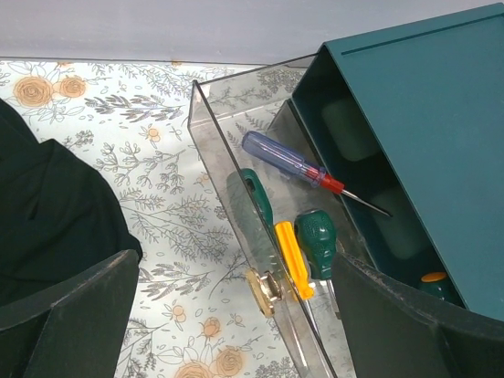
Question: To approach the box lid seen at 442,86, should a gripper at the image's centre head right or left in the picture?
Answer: Right

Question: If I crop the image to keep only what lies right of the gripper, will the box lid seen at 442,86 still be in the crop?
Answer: Yes

